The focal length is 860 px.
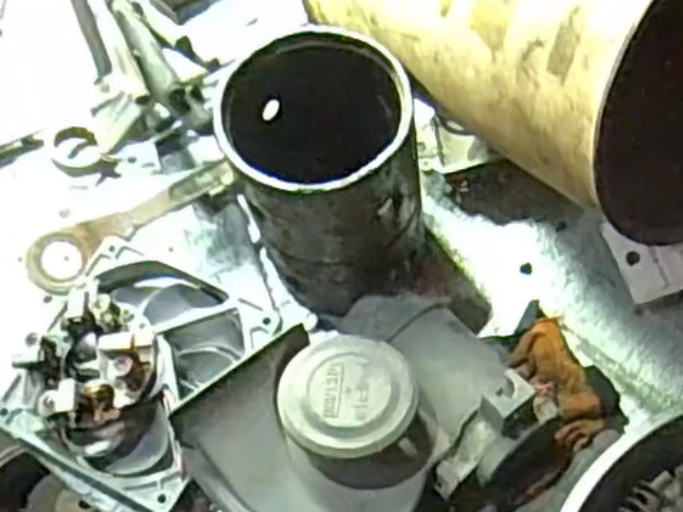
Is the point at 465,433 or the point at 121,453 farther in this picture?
the point at 121,453

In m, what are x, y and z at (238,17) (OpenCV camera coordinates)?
(-0.064, -0.153, 0.597)

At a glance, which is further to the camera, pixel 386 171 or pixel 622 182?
pixel 386 171

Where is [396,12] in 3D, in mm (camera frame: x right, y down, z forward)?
(26, -106, 394)

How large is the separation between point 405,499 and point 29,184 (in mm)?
332

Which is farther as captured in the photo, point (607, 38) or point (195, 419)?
point (195, 419)

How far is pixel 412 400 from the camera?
375 millimetres

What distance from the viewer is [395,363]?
386mm

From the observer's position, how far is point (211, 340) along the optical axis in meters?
0.48

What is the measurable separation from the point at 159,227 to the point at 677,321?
1.013 ft

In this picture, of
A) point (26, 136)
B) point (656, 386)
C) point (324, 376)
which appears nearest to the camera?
point (324, 376)

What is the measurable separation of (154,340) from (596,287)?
0.814 feet

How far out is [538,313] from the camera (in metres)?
0.48

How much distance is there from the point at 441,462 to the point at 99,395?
17.7cm

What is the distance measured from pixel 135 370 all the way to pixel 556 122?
25.5 centimetres

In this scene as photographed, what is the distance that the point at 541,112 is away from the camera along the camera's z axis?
1.054 feet

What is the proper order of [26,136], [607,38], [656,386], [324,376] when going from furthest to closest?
[26,136] → [656,386] → [324,376] → [607,38]

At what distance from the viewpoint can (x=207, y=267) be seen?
516mm

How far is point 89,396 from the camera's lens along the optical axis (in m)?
0.45

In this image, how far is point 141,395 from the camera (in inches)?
18.00

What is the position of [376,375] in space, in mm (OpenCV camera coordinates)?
(16, 53, 383)

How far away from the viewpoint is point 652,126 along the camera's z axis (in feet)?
1.03

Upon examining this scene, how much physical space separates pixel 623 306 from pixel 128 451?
0.29 m
